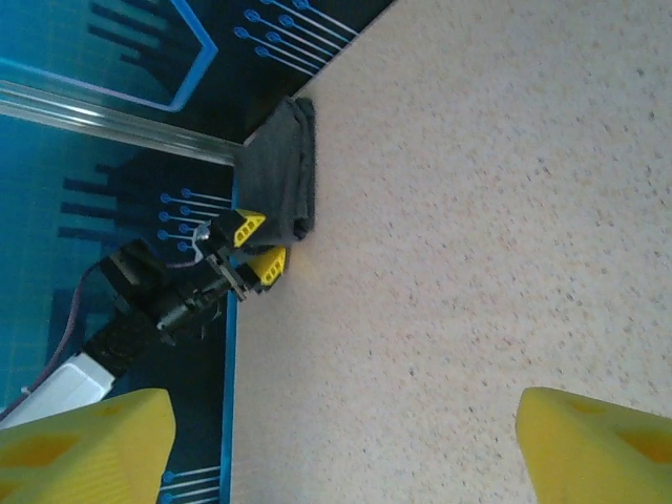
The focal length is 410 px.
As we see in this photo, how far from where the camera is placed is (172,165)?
2.697 ft

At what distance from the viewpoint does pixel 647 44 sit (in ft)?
0.851

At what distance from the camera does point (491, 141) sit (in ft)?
1.141

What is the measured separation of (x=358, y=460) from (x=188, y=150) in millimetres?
666

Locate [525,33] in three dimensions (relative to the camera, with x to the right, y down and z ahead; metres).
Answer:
(0.153, -0.182, 0.331)

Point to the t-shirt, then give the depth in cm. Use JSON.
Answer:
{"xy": [282, 168], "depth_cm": 61.3}

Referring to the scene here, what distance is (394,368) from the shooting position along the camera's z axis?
16.38 inches

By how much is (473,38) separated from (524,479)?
14.62 inches

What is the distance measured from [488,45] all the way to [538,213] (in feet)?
0.537

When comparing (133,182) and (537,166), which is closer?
(537,166)

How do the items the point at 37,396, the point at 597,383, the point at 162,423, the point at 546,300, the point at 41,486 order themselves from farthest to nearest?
the point at 37,396 → the point at 546,300 → the point at 597,383 → the point at 162,423 → the point at 41,486

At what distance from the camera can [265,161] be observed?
2.235 feet

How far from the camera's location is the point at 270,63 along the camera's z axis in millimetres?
604

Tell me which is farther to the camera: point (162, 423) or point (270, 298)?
point (270, 298)

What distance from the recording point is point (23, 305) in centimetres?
65.9

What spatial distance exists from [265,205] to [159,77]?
26.0 centimetres

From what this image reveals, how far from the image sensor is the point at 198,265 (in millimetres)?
528

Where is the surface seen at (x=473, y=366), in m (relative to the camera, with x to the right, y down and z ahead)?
(0.112, 0.092, 0.340)
